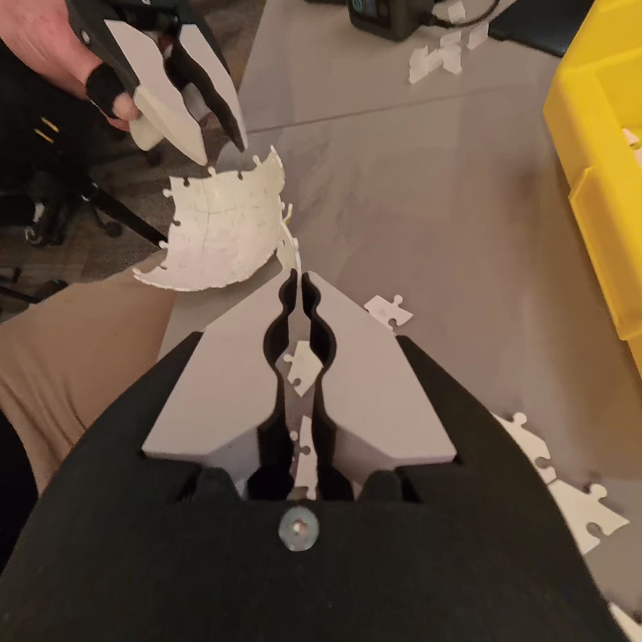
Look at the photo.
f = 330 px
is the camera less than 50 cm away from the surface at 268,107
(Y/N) Y
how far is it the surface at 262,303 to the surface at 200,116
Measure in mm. 234 mm
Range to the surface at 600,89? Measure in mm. 168 mm
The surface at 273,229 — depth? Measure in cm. 24.3 cm
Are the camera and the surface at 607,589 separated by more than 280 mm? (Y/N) N
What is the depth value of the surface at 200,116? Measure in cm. 25.3 cm
